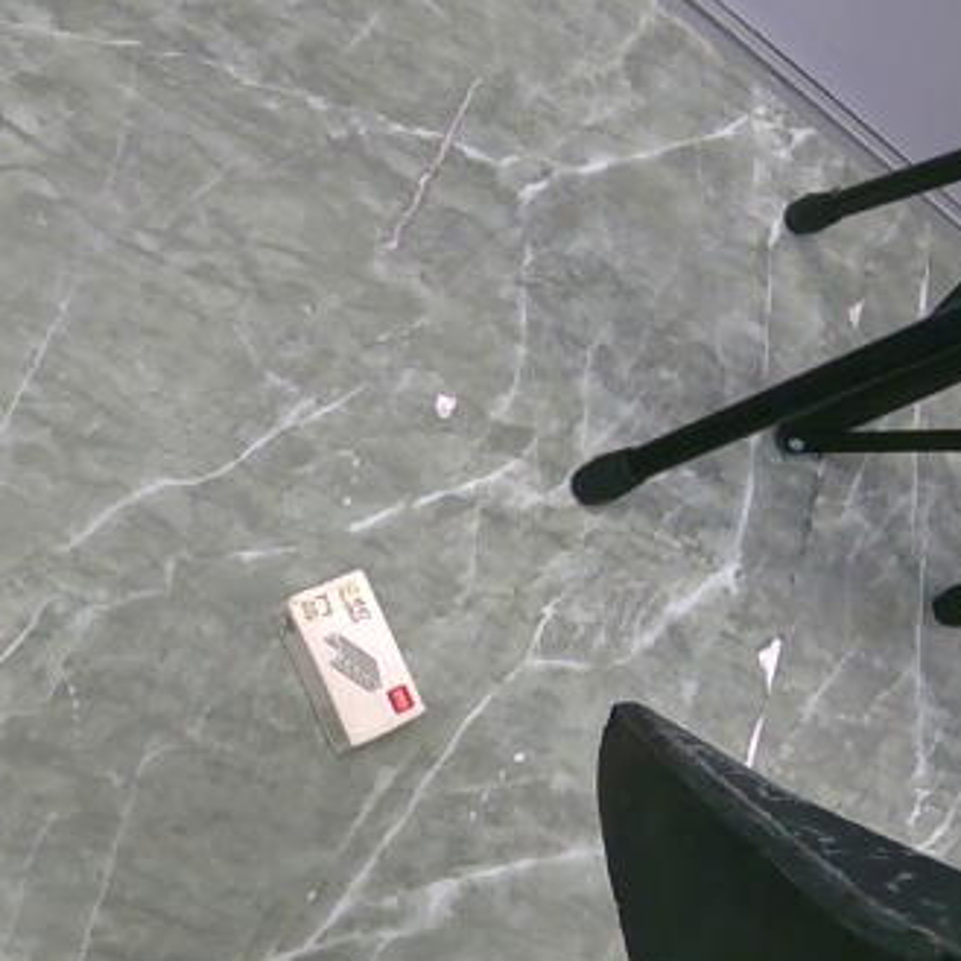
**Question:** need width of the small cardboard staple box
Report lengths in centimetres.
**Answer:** about 3.4 centimetres

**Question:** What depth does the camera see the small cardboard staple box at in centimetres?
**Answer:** about 37.7 centimetres

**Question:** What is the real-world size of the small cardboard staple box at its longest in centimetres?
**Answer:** about 5.3 centimetres

